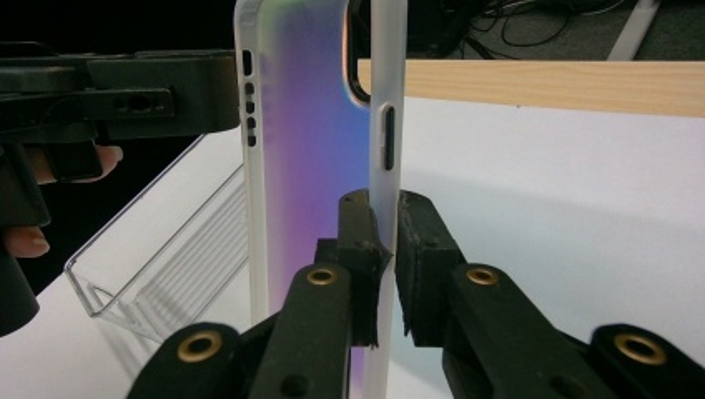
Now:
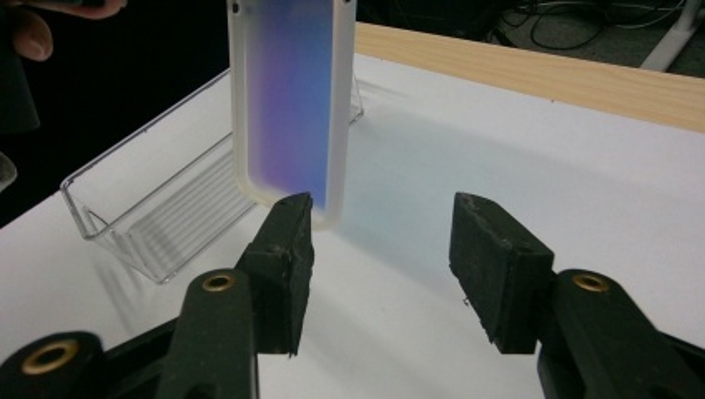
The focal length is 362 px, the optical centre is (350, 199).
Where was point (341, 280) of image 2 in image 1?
hidden
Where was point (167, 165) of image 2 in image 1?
[164, 227]
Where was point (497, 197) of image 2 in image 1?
[481, 209]
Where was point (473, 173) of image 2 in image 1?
[455, 189]
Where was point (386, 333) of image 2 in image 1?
[393, 363]
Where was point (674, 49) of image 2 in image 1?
[642, 26]
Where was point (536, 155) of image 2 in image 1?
[512, 162]
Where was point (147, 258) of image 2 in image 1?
[155, 323]
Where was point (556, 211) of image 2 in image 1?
[539, 215]
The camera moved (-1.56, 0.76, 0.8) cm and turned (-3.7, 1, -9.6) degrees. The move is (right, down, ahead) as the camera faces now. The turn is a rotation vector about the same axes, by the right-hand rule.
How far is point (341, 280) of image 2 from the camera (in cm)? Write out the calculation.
In image 1: hidden, so can't triangulate
Estimated depth: about 25.4 cm
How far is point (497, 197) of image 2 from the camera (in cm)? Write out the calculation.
In image 1: (481, 209)
Lens distortion: small
Corrected for the turn = (481, 209) rotated by (3.7, -1, 9.6) degrees = (472, 207)
Parallax in x = 472 - 497 = -25 px
Pixels from centre = 472 - 350 = 122 px
Depth = (focal length * move right - pixels from centre * move ahead) / parallax = (362 * (-1.56) - 122 * 0.8) / (-25) = (-564.72 - 97.6) / (-25) = -662.32 / (-25) = 26.5 cm
